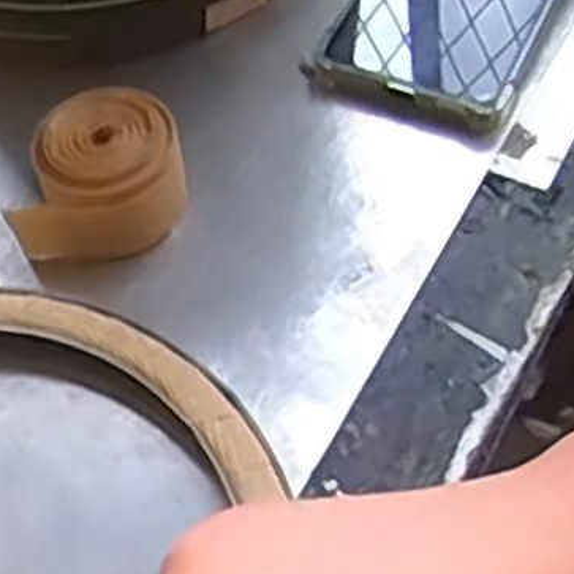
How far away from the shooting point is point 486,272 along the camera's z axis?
38.0 cm

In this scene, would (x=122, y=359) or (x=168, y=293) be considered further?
(x=168, y=293)

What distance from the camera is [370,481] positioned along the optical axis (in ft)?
1.110

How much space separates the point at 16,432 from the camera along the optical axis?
0.344 meters

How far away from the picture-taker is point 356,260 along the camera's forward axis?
38.3cm

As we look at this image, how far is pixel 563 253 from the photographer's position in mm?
381

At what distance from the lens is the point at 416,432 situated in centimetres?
34.8

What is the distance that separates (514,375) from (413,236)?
0.062 meters

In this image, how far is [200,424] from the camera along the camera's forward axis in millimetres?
332

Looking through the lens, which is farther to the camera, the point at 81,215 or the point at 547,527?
the point at 81,215

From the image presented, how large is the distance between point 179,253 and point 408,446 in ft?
0.354

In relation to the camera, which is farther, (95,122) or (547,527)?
(95,122)

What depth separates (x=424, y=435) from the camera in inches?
13.68

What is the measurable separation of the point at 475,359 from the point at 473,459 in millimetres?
35

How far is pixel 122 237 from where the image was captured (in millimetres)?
383

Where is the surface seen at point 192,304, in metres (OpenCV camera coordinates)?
(-0.033, 0.006, 0.378)

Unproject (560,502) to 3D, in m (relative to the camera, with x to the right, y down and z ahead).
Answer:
(0.053, 0.041, 0.215)

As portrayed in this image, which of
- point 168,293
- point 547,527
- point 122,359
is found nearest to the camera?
point 547,527

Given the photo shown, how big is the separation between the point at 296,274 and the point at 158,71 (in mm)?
121

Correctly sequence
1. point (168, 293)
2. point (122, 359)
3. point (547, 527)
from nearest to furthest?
point (547, 527) → point (122, 359) → point (168, 293)

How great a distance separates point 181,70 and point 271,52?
3.9 centimetres

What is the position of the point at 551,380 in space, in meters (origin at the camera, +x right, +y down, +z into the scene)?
(0.289, 0.101, 1.203)
